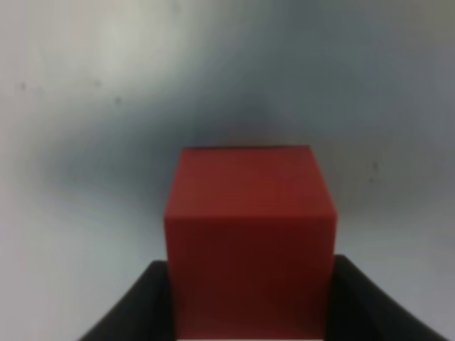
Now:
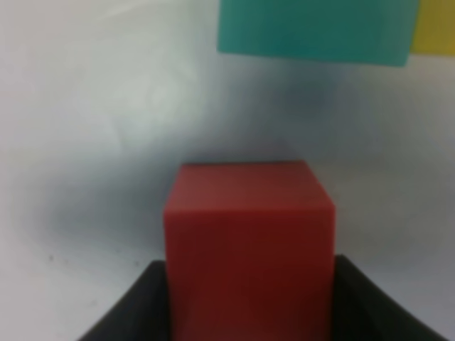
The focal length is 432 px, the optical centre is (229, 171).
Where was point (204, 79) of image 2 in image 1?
out of view
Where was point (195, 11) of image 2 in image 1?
out of view
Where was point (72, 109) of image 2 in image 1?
out of view
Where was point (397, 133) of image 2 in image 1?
out of view
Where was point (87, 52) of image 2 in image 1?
out of view
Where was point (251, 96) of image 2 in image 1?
out of view
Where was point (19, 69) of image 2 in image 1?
out of view
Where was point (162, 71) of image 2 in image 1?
out of view
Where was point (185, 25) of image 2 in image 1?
out of view
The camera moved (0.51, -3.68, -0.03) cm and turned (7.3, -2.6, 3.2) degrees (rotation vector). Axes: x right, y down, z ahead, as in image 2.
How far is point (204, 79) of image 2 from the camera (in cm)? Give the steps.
In image 1: out of view, so can't triangulate
Estimated depth ≈ 13.8 cm
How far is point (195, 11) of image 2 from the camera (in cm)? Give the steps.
In image 1: out of view, so can't triangulate
Estimated depth ≈ 13.1 cm
